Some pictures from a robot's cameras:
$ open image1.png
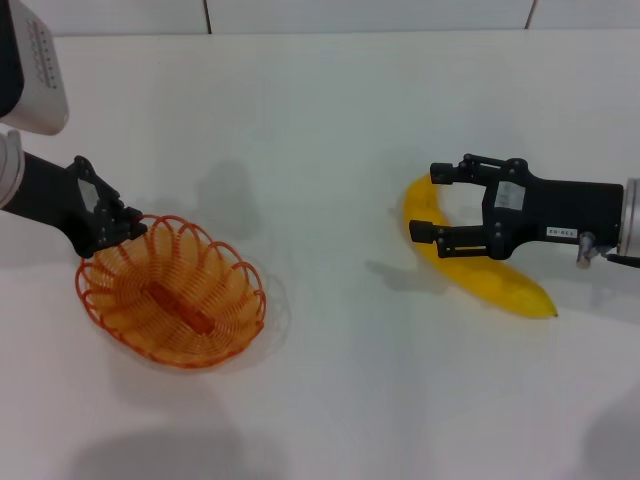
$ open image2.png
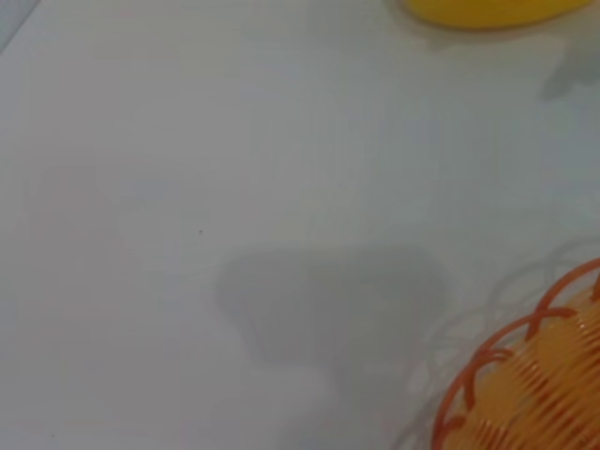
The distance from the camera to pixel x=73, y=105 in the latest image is thirty-seven centimetres.
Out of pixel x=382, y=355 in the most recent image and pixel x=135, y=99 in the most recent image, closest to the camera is pixel x=382, y=355 in the most recent image.
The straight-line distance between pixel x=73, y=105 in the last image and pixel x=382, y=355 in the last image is twenty-six centimetres.
